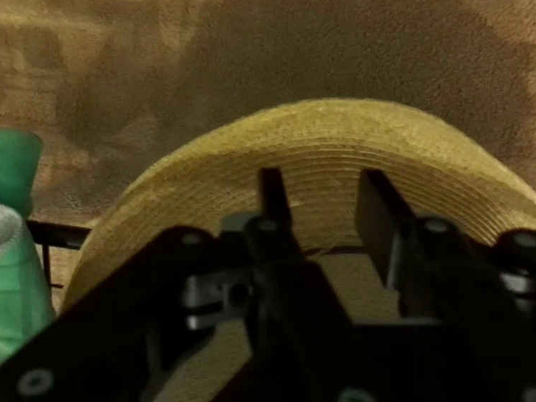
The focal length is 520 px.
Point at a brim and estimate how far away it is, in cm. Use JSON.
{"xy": [341, 120], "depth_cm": 26.0}
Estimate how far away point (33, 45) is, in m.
0.43
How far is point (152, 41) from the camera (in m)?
0.42
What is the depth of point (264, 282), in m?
0.10
